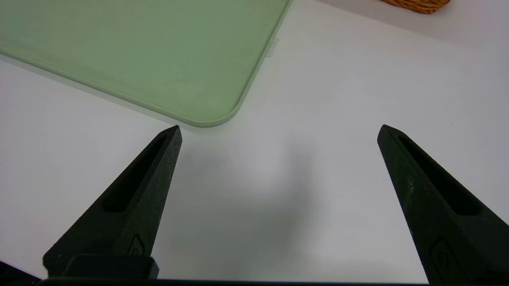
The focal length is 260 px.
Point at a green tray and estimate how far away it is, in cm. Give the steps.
Position in the image: (167, 53)
Edge pixels: (28, 63), (261, 63)
Size in the image = 261 - 28 = 233 px
Physical size: about 22.4 cm
Depth = focal length * physical size / size in the image = 260 * 22.4 / 233 = 25.0 cm
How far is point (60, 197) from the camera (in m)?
0.196
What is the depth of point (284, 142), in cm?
23.2
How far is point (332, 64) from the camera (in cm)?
27.7
